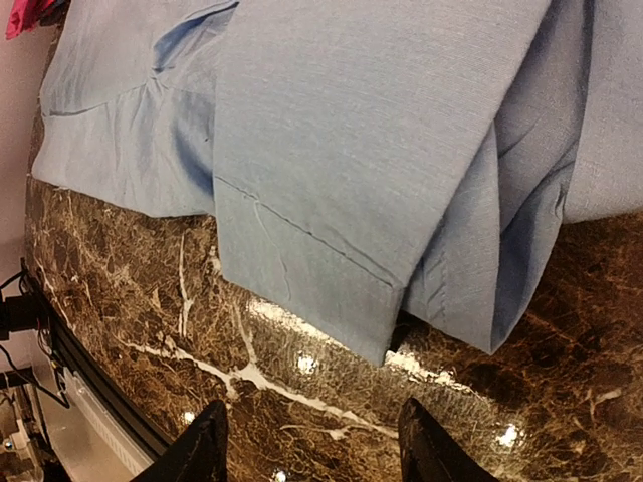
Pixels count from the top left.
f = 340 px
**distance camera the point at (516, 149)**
8.2 centimeters

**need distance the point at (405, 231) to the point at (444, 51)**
4.8 centimeters

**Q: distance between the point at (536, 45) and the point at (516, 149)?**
3.4 centimeters

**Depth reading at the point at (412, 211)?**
8.5 centimeters

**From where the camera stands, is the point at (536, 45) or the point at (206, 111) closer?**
the point at (536, 45)

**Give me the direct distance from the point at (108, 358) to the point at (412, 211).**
35.0 centimeters

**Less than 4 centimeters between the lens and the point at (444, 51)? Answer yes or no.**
no

